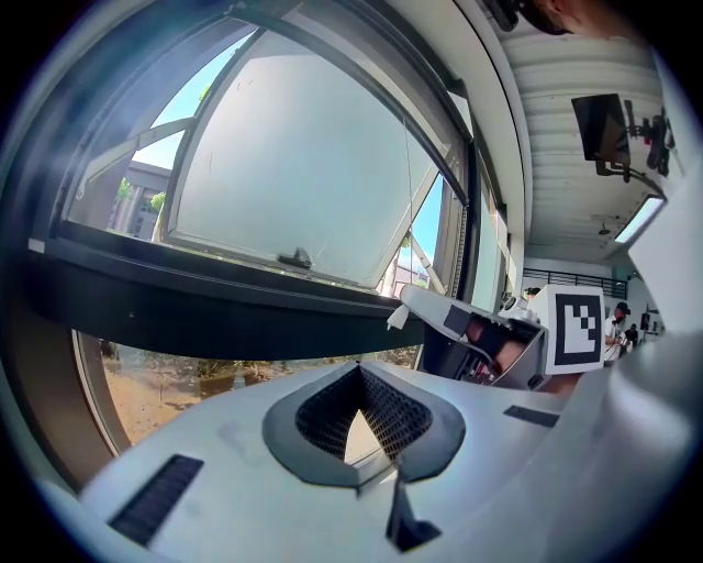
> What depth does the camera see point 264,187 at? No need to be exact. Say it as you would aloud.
Thirty-nine centimetres.
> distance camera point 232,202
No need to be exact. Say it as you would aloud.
Thirty-six centimetres.
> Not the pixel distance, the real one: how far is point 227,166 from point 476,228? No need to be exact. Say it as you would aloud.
Seventy-nine centimetres.
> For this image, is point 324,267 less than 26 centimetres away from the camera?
No.
